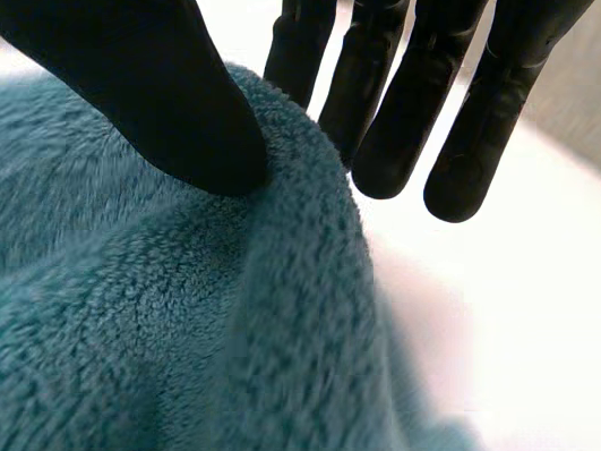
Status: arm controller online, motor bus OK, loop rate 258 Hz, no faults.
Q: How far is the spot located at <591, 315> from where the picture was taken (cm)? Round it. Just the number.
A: 28
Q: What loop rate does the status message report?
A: 258 Hz
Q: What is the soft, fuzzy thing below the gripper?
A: A towel or cloth
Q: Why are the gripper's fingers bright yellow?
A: The gripper's fingers are actually black, not bright yellow.
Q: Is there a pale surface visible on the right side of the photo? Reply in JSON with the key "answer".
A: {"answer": "yes"}
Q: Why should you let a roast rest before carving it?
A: Resting lets the juices settle back into the meat, so less runs out when you cut it.
